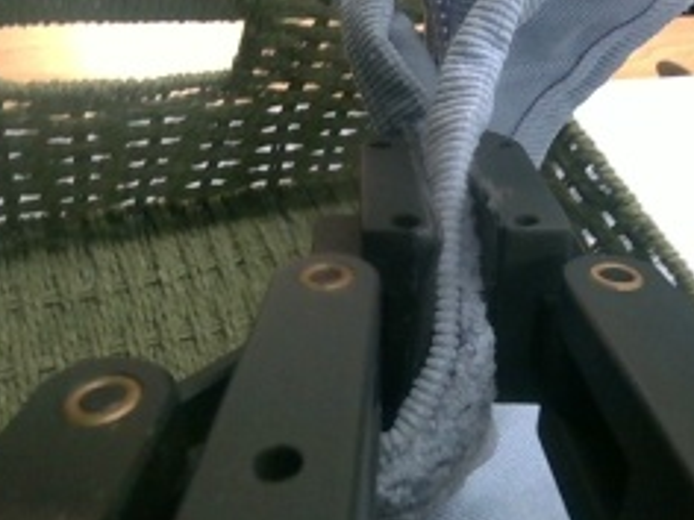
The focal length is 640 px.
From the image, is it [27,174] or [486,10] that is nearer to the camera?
[486,10]

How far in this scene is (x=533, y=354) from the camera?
3.62 inches

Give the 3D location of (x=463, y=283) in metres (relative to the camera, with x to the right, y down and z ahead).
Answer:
(0.017, 0.003, 0.094)

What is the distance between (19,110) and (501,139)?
6.87 inches

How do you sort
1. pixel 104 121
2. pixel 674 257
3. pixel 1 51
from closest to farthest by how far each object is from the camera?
pixel 674 257 < pixel 104 121 < pixel 1 51

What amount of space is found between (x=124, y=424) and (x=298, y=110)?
0.22 metres

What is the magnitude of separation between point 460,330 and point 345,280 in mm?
21

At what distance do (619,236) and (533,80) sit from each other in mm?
88

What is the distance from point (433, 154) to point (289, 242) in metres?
0.19

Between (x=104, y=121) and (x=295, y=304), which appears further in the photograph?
(x=104, y=121)

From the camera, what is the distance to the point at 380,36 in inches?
4.53

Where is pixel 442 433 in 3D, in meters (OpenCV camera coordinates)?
(0.013, 0.024, 0.089)

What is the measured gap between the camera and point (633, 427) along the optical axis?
0.06 metres

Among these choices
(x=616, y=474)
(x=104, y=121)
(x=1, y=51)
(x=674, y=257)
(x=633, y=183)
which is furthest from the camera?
(x=633, y=183)

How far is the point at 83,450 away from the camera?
59 mm

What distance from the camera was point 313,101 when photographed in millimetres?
268

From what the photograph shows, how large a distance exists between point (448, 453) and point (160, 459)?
0.141ft

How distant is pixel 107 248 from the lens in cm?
26.5

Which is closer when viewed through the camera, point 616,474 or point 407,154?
point 616,474

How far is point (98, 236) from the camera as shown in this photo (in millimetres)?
266

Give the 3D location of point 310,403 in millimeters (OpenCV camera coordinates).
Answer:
(-3, 14, 61)

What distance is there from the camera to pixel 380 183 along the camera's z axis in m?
0.10

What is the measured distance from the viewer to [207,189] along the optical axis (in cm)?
28.6
